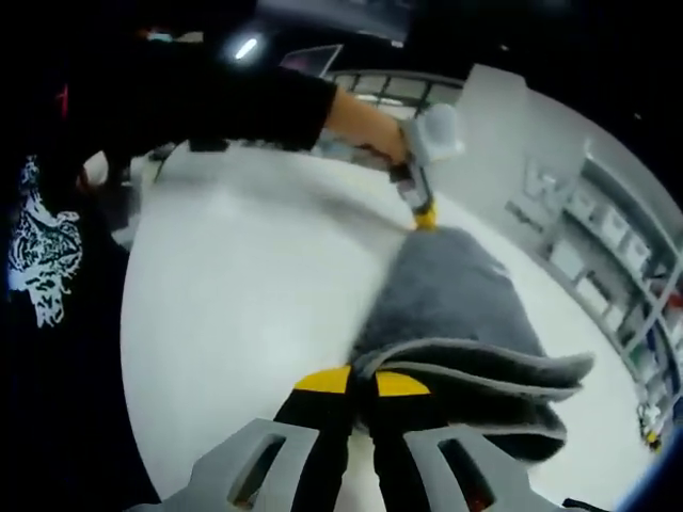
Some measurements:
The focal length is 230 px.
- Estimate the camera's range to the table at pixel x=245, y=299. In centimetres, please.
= 13.4
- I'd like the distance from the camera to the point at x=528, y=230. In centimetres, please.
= 199.6
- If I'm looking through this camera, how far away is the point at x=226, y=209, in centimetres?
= 21.1
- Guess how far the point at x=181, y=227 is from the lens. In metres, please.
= 0.161
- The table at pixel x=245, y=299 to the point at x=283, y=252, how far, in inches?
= 2.5
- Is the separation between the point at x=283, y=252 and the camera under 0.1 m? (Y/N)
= N.
